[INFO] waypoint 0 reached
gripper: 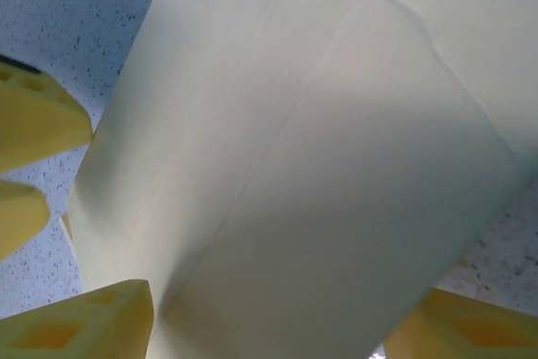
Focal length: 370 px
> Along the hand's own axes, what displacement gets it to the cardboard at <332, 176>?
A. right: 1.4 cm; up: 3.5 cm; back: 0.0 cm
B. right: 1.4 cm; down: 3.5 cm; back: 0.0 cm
A.
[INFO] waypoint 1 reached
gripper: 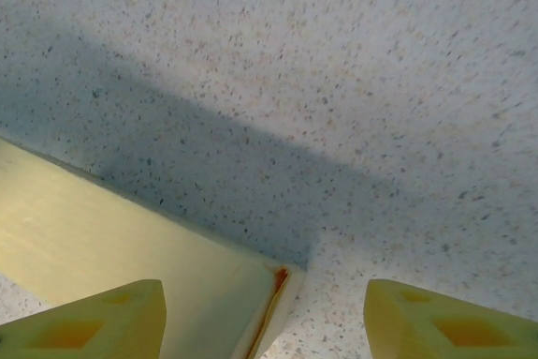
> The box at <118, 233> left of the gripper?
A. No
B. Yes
B.
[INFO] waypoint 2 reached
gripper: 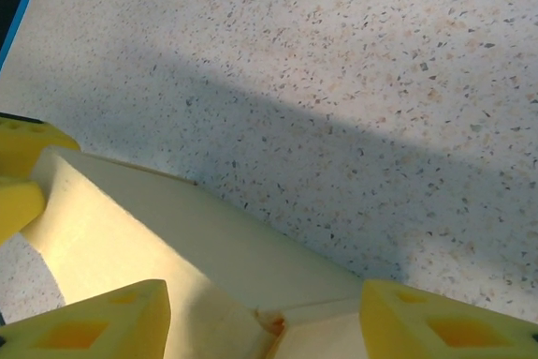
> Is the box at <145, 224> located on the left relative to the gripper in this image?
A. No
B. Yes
B.
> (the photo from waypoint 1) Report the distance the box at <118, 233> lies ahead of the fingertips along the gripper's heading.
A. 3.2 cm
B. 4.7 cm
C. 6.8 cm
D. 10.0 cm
A.
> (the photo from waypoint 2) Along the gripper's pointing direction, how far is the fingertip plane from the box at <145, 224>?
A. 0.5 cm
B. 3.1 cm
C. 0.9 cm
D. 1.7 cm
B.
